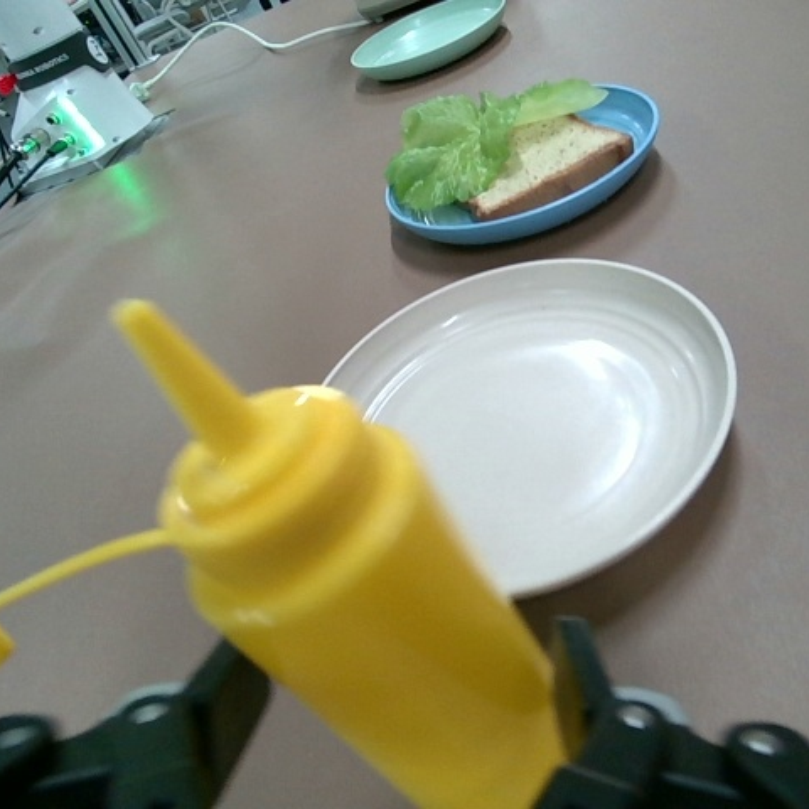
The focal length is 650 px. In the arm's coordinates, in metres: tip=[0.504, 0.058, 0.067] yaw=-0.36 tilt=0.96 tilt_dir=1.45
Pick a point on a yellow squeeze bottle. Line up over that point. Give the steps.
Yellow squeeze bottle: pixel (331, 565)
Where the gripper would land: (414, 644)
Gap right in the picture ≈ 0.014 m (measured in the arm's xy plane; from this camera angle, the point appears left of the landing spot)
Gap up in the picture ≈ -0.019 m (measured in the arm's xy plane; from this camera angle, the point appears above the landing spot)
Picture right, in the arm's axes = (cos(yaw), sin(yaw)) = (cos(-0.36), sin(-0.36)) = (0.936, -0.352)
Picture up, in the arm's axes = (-sin(yaw), cos(yaw)) = (0.352, 0.936)
Move = gap right · picture right + gap up · picture up = 0.014 · (0.936, -0.352) + (-0.019) · (0.352, 0.936) = (0.006, -0.023) m
Goal = tip + move = (0.504, 0.058) + (0.006, -0.023) = (0.510, 0.035) m
Length of the move = √(0.006² + (-0.023)²) = 0.024 m
Lined up before the move (within 0.02 m)? 0.024 ≥ 0.02, so no
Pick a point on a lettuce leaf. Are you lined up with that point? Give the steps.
Lettuce leaf: pixel (455, 139)
Where the gripper would land: (414, 644)
Gap right in the picture ≈ 0.003 m
Gap up in the picture ≈ 0.416 m
Picture right, in the arm's axes = (cos(yaw), sin(yaw)) = (cos(-0.36), sin(-0.36)) = (0.936, -0.352)
Picture up, in the arm's axes = (-sin(yaw), cos(yaw)) = (0.352, 0.936)
Move = gap right · picture right + gap up · picture up = 0.003 · (0.936, -0.352) + 0.416 · (0.352, 0.936) = (0.149, 0.388) m
Goal = tip + move = (0.504, 0.058) + (0.149, 0.388) = (0.653, 0.446) m
Length of the move = √(0.149² + 0.388²) = 0.416 m
Lined up (within 0.02 m)? 0.416 ≥ 0.02, so no
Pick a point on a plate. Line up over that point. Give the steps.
Plate: pixel (560, 395)
Where the gripper would land: (414, 644)
Gap right in the picture ≈ 0.041 m
Gap up in the picture ≈ 0.148 m
Picture right, in the arm's axes = (cos(yaw), sin(yaw)) = (cos(-0.36), sin(-0.36)) = (0.936, -0.352)
Picture up, in the arm's axes = (-sin(yaw), cos(yaw)) = (0.352, 0.936)
Move = gap right · picture right + gap up · picture up = 0.041 · (0.936, -0.352) + 0.148 · (0.352, 0.936) = (0.090, 0.124) m
Goal = tip + move = (0.504, 0.058) + (0.090, 0.124) = (0.594, 0.182) m
Length of the move = √(0.090² + 0.124²) = 0.153 m
Lined up before the move (within 0.02 m)? 0.153 ≥ 0.02, so no
